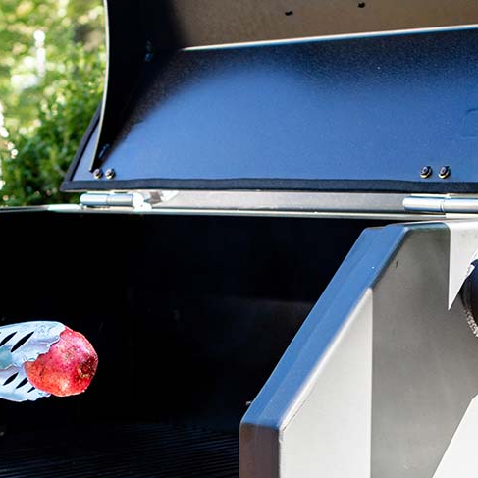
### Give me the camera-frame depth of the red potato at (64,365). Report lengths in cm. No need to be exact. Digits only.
180

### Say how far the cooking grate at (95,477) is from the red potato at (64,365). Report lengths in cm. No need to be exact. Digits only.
31

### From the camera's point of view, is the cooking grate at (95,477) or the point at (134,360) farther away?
point at (134,360)

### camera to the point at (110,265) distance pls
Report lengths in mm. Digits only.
2432

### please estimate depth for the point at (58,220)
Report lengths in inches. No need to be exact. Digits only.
91

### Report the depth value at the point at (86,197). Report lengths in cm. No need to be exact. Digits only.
231

